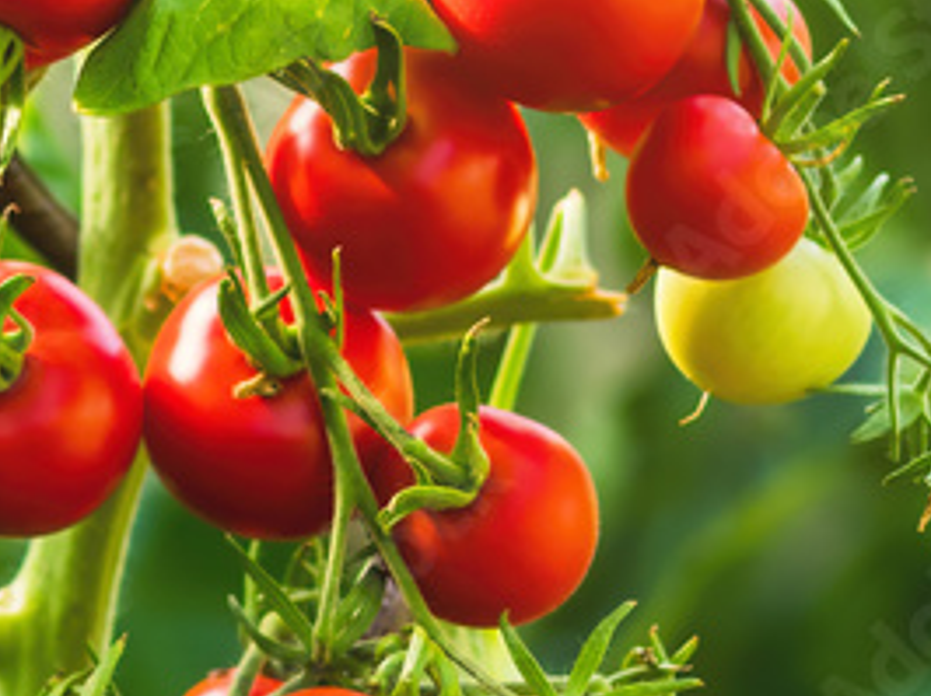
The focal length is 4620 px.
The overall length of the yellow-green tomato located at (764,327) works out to 28 mm.
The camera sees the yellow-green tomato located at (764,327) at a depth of 622 mm.
